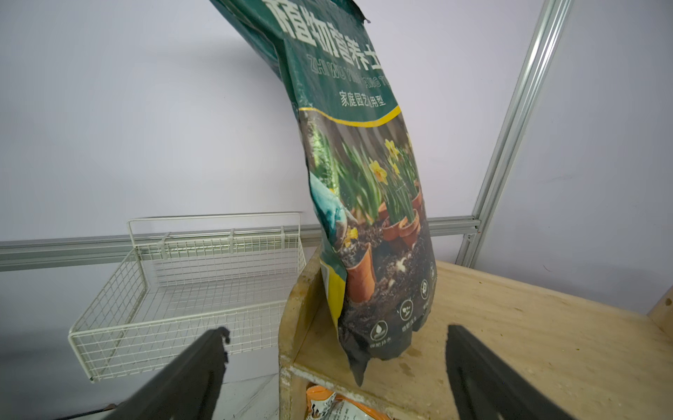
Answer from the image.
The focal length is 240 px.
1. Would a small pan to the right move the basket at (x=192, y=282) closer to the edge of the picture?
yes
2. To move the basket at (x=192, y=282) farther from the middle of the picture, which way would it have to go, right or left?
left
